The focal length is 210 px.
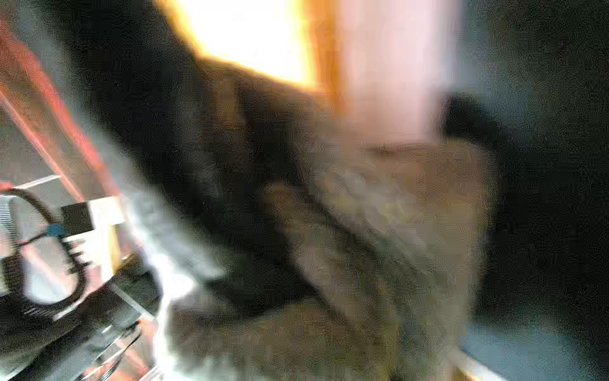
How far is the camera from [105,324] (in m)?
0.227

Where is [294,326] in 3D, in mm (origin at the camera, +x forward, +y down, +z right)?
(59, 35, -3)

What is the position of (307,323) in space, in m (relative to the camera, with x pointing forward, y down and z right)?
(0.059, 0.035, 0.001)

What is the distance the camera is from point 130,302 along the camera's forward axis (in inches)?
9.23

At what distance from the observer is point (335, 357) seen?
57mm

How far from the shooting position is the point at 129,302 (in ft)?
0.768

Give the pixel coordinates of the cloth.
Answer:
[379,247]

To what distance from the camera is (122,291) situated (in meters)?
0.233

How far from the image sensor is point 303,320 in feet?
0.196

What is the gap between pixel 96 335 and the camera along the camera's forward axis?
0.223 m

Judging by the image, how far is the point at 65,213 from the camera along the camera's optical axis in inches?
9.46
